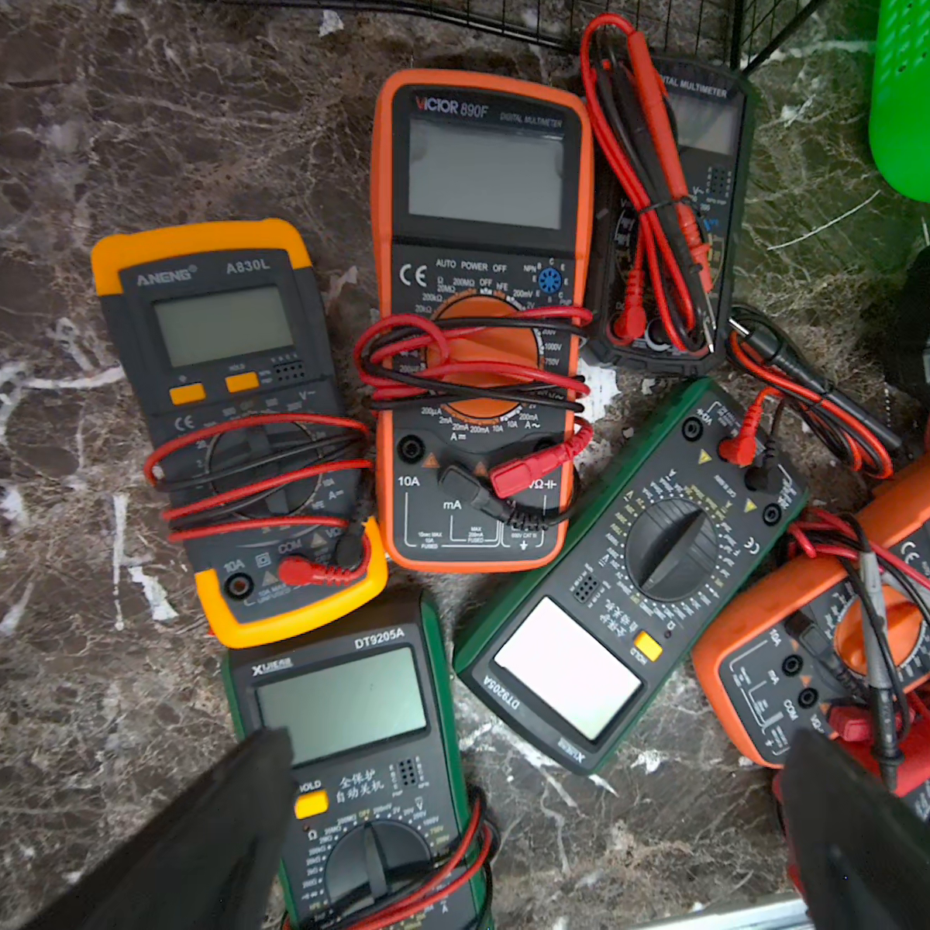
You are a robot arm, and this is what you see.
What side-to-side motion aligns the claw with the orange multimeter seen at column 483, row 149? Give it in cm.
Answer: Left by 1.9cm
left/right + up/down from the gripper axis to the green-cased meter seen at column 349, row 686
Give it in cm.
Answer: Left by 7.7cm and down by 8.5cm
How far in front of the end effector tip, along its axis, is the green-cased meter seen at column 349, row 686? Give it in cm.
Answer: ~9.1cm
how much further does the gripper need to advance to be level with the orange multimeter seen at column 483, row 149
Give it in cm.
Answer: ~15.3cm
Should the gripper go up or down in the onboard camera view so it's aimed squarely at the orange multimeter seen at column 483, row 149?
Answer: Up
